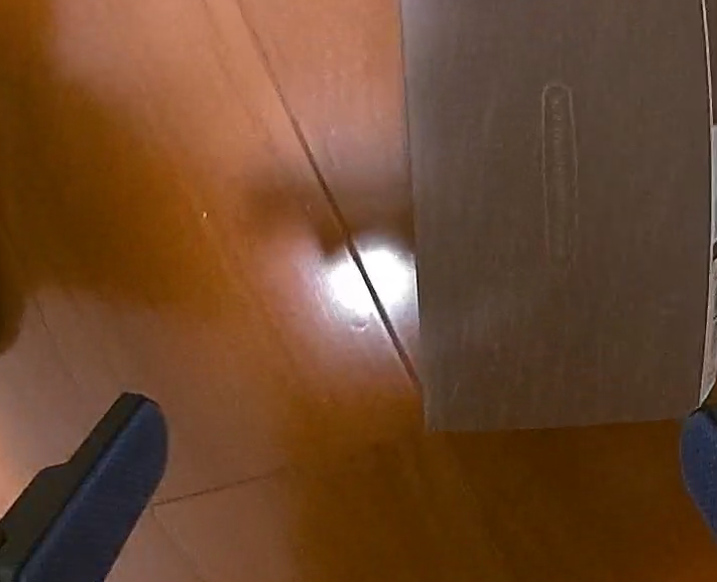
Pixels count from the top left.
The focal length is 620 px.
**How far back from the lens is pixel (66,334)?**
Maybe 10.0 in.

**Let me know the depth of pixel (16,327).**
It's 10.1 in away.

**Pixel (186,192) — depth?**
I'd estimate 8.9 in.

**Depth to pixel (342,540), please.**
10.0 in or so.

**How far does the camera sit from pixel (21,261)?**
9.7 in, roughly.

